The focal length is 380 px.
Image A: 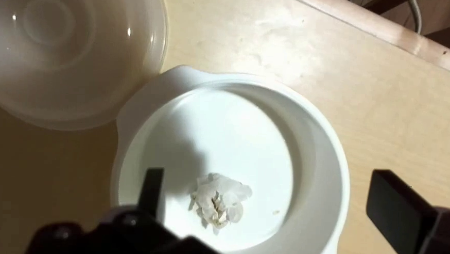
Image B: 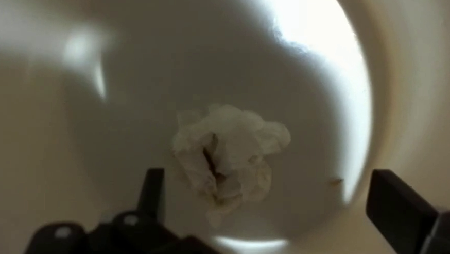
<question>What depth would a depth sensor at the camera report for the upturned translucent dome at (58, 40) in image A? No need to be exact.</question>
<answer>13 inches</answer>
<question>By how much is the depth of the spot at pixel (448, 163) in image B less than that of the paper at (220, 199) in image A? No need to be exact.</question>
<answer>9 inches</answer>
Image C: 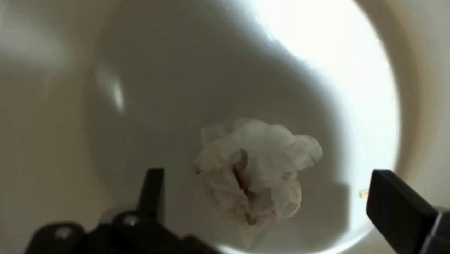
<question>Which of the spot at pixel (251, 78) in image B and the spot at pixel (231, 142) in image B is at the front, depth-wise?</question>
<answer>the spot at pixel (231, 142) in image B</answer>
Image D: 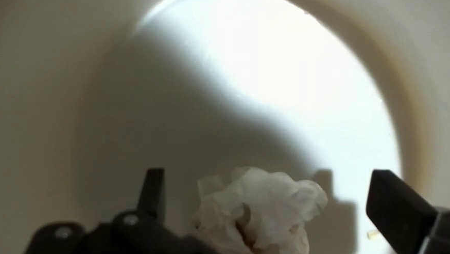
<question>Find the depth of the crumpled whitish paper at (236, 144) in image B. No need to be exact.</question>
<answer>7 inches</answer>
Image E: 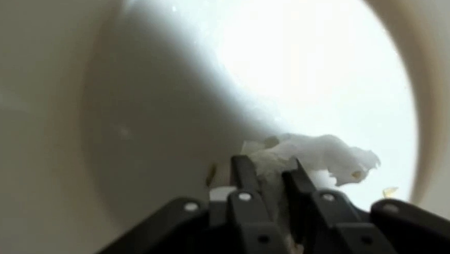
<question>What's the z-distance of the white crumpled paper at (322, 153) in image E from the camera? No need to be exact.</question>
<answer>7 inches</answer>
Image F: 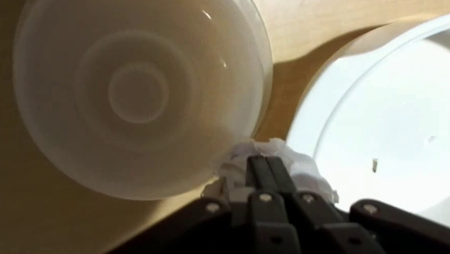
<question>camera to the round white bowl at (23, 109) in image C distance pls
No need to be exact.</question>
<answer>5 inches</answer>
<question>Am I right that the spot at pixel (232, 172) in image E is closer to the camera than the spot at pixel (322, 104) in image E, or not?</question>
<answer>yes</answer>
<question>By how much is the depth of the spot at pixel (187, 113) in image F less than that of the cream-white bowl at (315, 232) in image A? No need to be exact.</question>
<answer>4 inches</answer>
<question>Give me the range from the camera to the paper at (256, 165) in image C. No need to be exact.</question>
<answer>7 inches</answer>
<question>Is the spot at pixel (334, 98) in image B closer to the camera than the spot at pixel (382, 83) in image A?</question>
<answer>yes</answer>
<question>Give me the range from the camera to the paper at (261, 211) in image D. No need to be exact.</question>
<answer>6 inches</answer>
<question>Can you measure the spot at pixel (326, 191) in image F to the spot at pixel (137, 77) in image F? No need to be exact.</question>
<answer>6 inches</answer>
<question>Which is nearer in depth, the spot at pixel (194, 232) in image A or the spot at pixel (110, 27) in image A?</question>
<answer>the spot at pixel (110, 27) in image A</answer>
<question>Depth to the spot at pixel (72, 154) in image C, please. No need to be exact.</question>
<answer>7 inches</answer>
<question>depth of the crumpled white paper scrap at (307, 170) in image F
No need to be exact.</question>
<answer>6 inches</answer>
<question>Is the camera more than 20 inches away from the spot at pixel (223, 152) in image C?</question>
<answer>no</answer>
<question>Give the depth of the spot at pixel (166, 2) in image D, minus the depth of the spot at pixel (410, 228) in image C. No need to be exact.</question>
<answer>2 inches</answer>
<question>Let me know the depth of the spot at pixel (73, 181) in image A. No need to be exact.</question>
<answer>15 inches</answer>
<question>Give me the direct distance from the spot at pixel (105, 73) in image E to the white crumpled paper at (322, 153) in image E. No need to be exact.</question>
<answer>4 inches</answer>
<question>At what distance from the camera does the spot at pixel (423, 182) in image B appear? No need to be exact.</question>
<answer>8 inches</answer>
